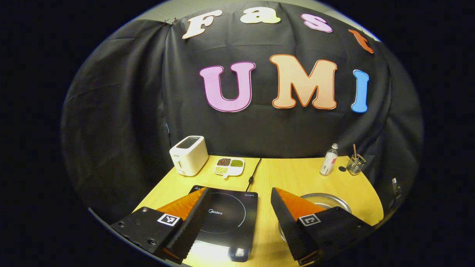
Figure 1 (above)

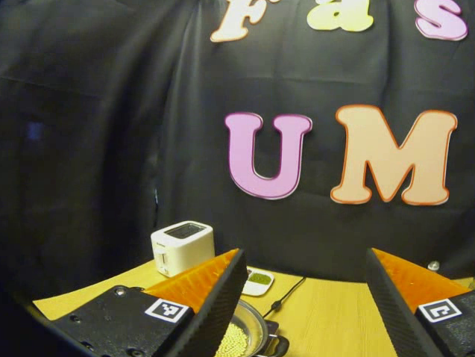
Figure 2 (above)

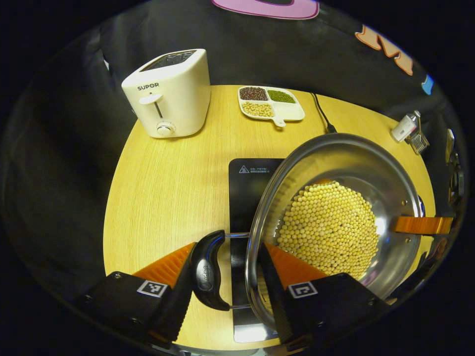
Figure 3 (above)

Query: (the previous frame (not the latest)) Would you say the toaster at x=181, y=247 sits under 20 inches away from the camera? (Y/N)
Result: N.
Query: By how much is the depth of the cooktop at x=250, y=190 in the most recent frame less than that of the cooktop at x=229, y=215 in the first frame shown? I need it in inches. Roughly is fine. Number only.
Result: 4
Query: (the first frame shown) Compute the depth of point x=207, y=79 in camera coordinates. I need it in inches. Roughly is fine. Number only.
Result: 23
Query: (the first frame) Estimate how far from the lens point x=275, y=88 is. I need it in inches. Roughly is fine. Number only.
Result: 21
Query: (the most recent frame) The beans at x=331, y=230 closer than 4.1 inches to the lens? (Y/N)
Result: N.
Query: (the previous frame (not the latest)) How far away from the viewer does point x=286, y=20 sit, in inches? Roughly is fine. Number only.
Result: 25
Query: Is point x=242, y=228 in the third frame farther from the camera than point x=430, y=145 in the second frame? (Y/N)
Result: N.
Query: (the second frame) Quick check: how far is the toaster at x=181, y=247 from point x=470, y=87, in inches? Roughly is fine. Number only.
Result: 39
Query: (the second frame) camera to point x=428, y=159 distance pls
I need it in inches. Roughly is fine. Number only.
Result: 19
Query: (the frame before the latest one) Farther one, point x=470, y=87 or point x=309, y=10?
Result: point x=309, y=10
